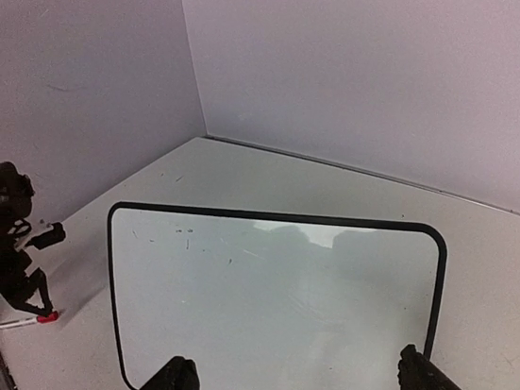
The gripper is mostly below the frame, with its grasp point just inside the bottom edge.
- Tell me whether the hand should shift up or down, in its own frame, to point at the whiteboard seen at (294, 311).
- It's down.
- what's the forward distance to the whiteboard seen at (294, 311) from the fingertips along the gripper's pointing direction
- About 5 inches, forward only.
